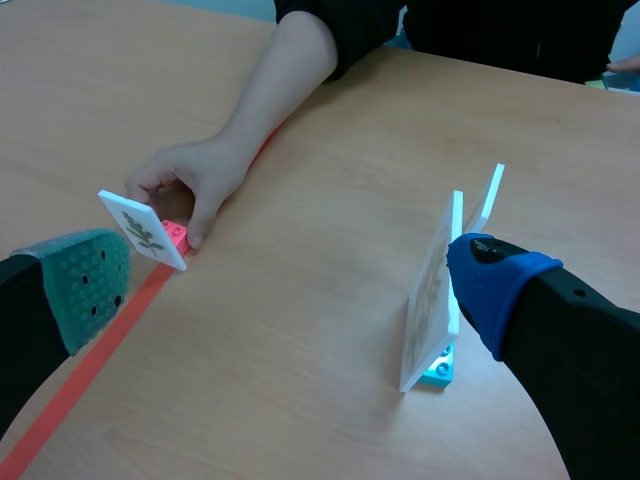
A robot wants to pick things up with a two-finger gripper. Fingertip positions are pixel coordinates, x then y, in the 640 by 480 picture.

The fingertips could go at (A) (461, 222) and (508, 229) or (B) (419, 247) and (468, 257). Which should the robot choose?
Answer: B

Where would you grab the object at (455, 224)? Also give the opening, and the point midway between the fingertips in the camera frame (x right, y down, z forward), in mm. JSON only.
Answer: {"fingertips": [[423, 235], [468, 242]], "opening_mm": 29, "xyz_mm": [78, 0, 255]}

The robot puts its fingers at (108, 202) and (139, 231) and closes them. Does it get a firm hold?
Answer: No

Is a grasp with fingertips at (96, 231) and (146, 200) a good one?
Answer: Yes

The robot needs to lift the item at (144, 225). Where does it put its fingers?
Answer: [[105, 218], [174, 226]]

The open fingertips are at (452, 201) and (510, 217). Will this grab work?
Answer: Yes

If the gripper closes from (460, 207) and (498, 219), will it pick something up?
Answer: Yes

